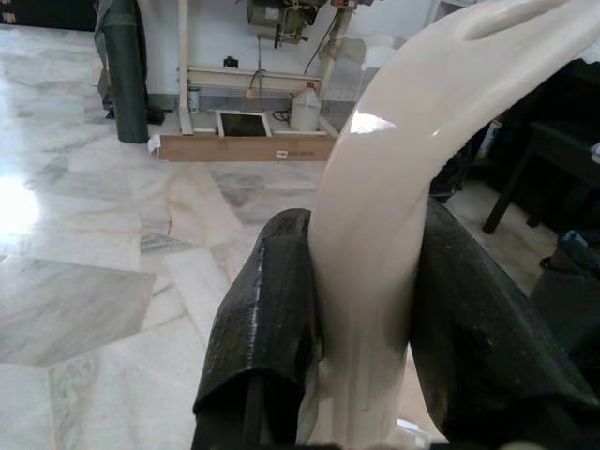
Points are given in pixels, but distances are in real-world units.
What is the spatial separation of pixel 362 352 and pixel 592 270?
1.100 meters

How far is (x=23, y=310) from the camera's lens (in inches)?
33.61

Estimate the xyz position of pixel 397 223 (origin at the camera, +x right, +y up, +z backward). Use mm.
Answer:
(15, -1, -59)

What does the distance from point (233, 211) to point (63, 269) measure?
52.9cm

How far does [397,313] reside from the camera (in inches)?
2.72

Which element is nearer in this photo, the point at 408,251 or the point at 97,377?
the point at 408,251

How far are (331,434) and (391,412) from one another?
1.7 cm

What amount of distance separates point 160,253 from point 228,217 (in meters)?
0.267

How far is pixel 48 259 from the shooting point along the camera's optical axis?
979 mm

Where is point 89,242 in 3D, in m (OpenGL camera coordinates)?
(-0.594, -0.072, -1.056)

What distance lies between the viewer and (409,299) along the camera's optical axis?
0.227 ft

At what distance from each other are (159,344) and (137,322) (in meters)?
0.085

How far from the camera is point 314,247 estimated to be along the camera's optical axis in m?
0.067

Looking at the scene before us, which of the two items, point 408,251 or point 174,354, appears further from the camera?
point 174,354

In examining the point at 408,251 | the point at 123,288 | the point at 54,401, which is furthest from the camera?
the point at 123,288

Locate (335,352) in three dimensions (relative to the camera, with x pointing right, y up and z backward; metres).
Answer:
(0.007, -0.028, -0.076)

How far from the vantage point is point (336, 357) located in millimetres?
77

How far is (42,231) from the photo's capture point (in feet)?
3.476

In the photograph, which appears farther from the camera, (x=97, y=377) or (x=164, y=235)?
(x=164, y=235)

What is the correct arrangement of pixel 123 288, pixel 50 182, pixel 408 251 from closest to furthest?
pixel 408 251, pixel 123 288, pixel 50 182

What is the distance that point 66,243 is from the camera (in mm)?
1038

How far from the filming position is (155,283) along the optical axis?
3.202ft
